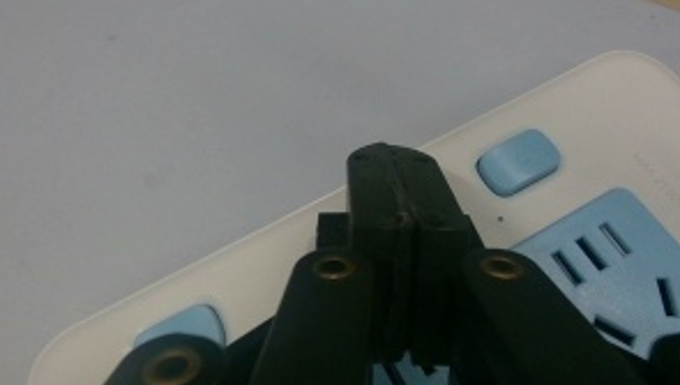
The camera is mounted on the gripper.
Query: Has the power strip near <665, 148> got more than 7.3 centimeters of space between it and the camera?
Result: yes
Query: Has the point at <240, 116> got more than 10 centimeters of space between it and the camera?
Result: yes
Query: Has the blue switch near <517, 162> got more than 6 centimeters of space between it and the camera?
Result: yes
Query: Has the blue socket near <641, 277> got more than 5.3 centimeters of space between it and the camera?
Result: yes
